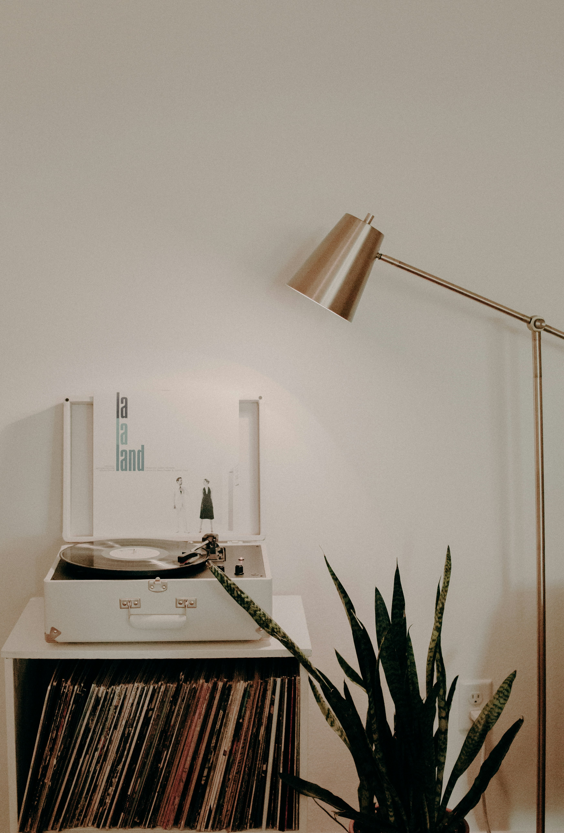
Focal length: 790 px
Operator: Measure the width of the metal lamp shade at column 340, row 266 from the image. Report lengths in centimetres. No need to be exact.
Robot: Approximately 12 centimetres
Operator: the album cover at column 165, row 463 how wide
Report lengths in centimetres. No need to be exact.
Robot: Approximately 35 centimetres
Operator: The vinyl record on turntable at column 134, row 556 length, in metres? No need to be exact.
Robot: Approximately 0.29 metres
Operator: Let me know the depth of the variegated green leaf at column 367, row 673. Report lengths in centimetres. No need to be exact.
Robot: Approximately 147 centimetres
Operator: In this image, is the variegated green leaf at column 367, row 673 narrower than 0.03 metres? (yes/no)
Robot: No
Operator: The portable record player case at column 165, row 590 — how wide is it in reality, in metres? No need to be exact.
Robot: Approximately 0.47 metres
